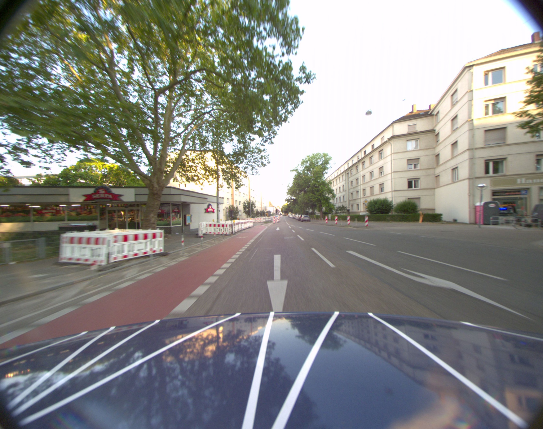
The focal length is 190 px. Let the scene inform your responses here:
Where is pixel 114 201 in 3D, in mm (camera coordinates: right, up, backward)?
(-12010, 1138, -14488)

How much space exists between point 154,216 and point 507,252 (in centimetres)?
1823

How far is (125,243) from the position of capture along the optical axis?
22.4ft

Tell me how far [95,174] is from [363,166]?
60.9 metres

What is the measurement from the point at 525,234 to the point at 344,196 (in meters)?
44.3

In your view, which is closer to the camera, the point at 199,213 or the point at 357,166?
the point at 199,213

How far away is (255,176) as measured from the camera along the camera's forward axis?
2123 cm

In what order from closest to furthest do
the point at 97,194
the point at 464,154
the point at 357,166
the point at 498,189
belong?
the point at 97,194, the point at 498,189, the point at 464,154, the point at 357,166

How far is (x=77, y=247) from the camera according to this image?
648 centimetres

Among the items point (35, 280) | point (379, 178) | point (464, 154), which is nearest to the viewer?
point (35, 280)

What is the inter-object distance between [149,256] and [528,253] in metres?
14.7

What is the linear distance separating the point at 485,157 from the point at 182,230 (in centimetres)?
3150

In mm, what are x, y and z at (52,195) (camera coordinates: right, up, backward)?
(-17907, 1756, -15539)

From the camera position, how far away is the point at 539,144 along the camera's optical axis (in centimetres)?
1793

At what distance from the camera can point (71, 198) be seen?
14017 millimetres

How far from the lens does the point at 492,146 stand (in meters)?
19.4

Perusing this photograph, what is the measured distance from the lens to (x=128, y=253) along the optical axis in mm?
8850

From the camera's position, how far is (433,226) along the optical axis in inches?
742

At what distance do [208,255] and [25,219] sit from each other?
59.5ft

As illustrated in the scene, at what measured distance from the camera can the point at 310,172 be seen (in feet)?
158

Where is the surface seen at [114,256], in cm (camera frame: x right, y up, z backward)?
(-699, -178, -842)

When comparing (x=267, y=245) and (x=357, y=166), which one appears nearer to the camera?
(x=267, y=245)

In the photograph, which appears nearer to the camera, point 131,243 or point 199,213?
point 131,243
